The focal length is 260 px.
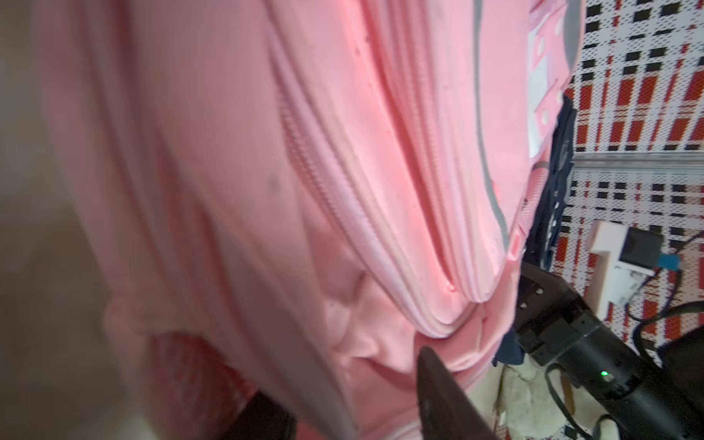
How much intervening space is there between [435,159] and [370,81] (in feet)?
0.107

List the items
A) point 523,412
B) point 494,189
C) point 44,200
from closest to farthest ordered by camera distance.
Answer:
point 44,200
point 494,189
point 523,412

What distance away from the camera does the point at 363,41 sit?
0.210 ft

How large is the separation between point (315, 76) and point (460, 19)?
5.1cm

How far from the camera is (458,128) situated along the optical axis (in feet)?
0.272

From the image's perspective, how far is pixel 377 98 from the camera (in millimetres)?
72

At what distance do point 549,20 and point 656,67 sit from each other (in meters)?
0.608

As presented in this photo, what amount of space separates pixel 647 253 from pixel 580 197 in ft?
2.071

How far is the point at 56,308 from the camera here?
0.067 metres

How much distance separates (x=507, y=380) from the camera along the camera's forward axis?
1.803ft

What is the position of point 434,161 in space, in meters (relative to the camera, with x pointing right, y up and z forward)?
(0.027, 0.018, 0.086)

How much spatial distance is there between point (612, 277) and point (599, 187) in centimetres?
65.2

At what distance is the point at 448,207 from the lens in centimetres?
9.9

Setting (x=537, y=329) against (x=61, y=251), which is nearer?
(x=61, y=251)

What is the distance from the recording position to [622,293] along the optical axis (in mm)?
241

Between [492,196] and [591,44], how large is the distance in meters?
0.658

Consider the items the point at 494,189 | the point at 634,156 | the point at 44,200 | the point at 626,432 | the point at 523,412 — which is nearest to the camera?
the point at 44,200

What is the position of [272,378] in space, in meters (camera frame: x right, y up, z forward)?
(-0.020, -0.037, 0.066)

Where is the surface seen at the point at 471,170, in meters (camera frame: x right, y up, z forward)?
(0.045, 0.018, 0.098)

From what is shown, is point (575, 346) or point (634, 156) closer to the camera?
point (575, 346)

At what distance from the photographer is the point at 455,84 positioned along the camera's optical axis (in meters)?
0.076

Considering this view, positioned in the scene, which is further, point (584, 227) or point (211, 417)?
point (584, 227)

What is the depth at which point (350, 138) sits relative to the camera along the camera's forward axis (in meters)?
0.063
